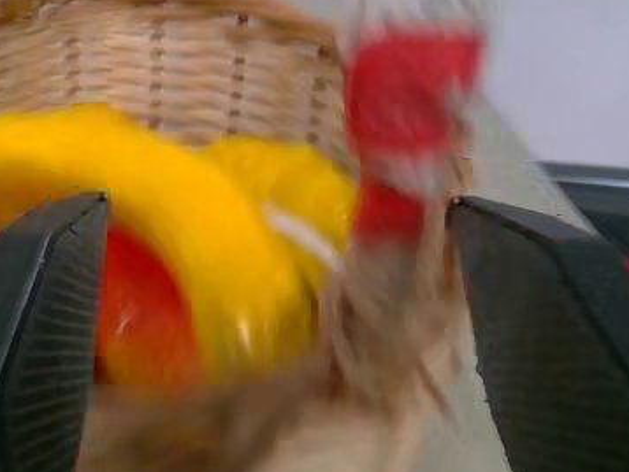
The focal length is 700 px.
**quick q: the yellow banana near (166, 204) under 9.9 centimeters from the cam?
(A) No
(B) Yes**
A

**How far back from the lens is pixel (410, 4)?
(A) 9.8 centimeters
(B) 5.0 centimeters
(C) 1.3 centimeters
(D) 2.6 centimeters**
A

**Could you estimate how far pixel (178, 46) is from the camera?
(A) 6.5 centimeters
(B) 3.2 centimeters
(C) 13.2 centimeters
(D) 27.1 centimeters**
D

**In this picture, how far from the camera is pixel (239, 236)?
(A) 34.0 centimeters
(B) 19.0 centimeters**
B

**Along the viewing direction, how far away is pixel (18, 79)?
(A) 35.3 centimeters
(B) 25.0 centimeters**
B

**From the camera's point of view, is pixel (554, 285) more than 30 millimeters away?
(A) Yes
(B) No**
A

